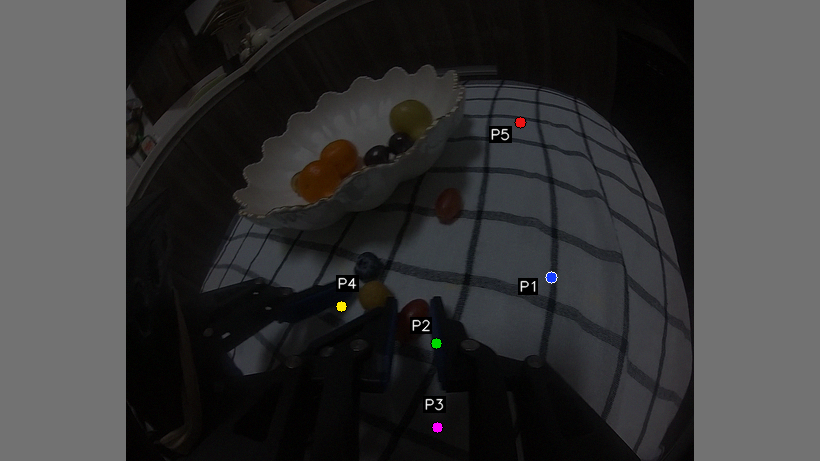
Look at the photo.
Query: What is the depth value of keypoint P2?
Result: 8.7 cm
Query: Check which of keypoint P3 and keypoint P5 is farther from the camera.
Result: keypoint P5
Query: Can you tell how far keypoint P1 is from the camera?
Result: 11.7 cm
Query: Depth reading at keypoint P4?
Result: 15.5 cm
